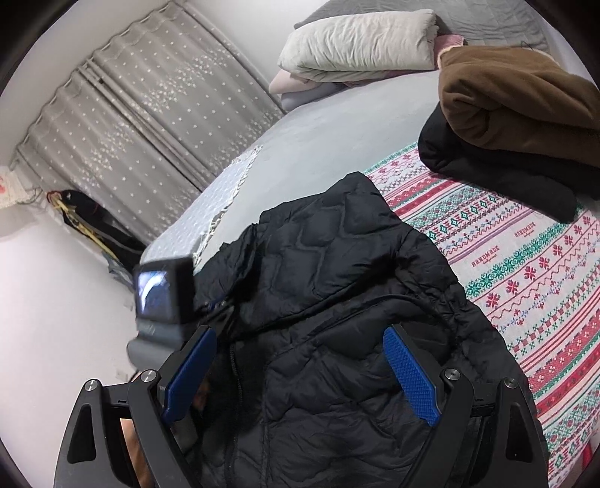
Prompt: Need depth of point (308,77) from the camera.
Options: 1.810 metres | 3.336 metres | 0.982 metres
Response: 0.982 metres

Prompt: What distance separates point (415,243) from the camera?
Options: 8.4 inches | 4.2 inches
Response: 8.4 inches

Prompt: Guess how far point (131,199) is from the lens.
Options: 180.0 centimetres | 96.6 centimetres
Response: 180.0 centimetres

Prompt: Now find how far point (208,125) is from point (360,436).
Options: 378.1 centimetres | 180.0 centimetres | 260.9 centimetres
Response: 260.9 centimetres

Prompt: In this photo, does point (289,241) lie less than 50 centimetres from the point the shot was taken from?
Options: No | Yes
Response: Yes

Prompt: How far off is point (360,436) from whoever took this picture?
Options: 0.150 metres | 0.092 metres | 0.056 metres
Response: 0.150 metres

